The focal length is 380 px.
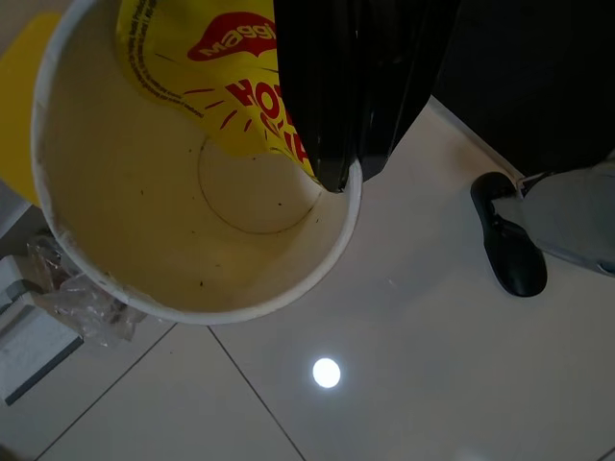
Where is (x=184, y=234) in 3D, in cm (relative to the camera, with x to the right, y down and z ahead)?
(-4.8, -0.1, 14.9)

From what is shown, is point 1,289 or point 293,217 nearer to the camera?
point 293,217

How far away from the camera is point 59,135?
95 millimetres

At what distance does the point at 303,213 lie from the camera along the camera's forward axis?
16.9 centimetres

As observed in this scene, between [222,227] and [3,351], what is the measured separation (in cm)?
68.5

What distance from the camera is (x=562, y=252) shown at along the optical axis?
335 mm

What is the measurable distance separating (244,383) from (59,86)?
0.564 m

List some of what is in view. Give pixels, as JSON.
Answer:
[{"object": "empty noodle cup", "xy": [144, 221]}]

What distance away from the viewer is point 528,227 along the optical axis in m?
0.410

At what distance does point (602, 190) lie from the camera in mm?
253

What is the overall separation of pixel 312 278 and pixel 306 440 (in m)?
0.575

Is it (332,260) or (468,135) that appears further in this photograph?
(468,135)

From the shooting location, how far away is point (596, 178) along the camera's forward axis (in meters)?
0.260

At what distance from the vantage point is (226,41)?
10.4cm

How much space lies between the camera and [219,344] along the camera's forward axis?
0.595m

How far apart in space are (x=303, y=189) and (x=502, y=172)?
0.480 meters

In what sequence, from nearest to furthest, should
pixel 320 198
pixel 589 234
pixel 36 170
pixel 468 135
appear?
pixel 36 170 < pixel 320 198 < pixel 589 234 < pixel 468 135

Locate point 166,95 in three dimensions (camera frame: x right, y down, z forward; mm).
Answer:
(-46, -46, 123)
